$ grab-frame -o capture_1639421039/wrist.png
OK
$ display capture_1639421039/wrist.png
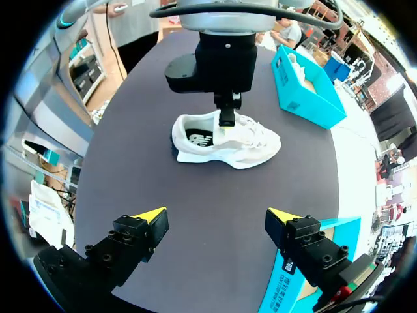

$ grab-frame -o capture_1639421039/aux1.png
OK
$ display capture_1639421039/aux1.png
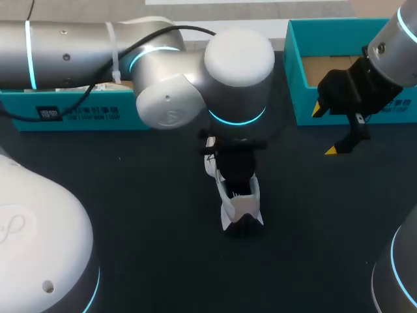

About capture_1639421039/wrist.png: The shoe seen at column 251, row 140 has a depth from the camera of 12.2 in.
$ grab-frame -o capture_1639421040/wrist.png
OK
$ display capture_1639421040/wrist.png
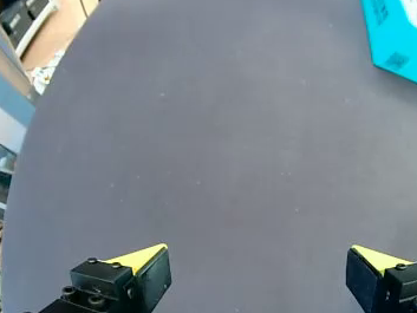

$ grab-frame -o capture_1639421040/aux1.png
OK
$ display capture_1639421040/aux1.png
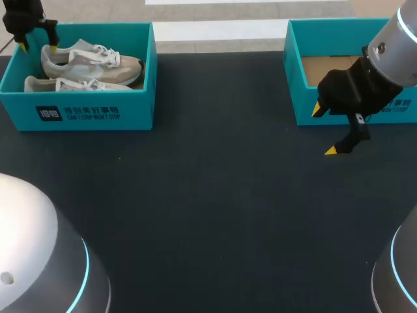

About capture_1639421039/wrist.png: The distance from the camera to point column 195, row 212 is 12.3 in.
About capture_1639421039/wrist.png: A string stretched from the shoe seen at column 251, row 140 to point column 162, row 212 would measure 10.2 in.
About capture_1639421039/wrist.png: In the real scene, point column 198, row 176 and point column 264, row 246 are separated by 10.4 in, point to point.
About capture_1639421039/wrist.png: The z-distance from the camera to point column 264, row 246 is 12.2 in.
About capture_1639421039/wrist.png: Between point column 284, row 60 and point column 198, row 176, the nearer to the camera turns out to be point column 198, row 176.
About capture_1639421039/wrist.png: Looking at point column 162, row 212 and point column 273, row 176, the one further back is point column 273, row 176.
